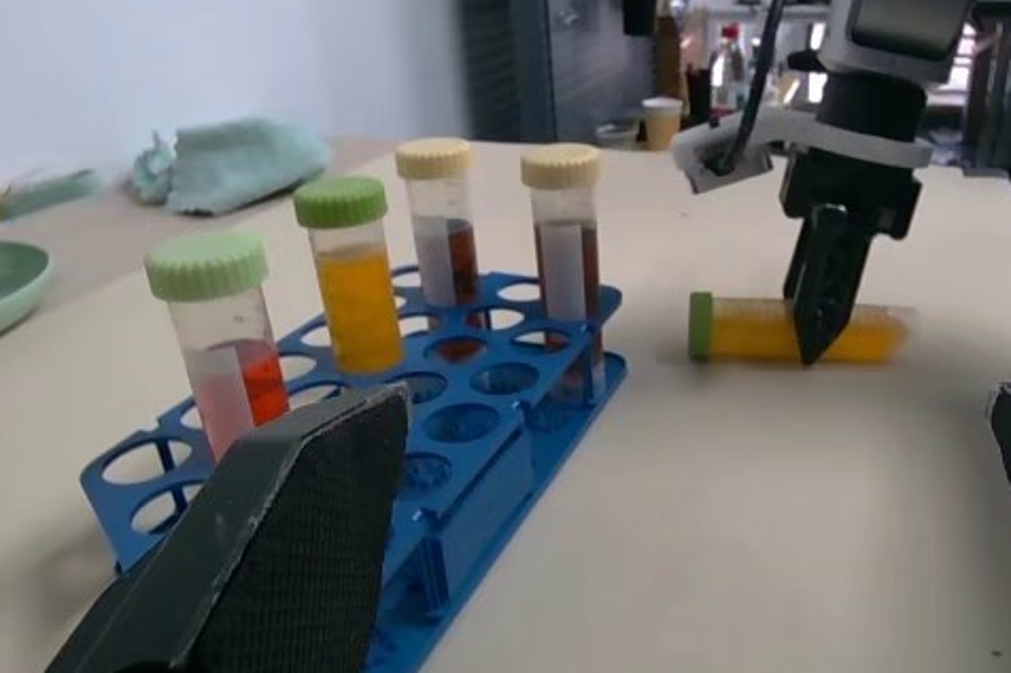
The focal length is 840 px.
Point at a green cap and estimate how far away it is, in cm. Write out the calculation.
Pixel: (194, 268)
Edges: (146, 275), (264, 258)
Size in the image = sqrt((264 - 146)**2 + (275 - 258)**2) = 119 px
Physical size ~ 3.5 cm
Depth = focal length * physical size / size in the image = 840 * 3.5 / 119 = 24.7 cm
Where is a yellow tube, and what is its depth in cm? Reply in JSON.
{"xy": [729, 328], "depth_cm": 42.3}
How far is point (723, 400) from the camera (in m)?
0.40
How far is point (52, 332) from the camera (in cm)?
51.1
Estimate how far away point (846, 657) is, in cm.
25.9
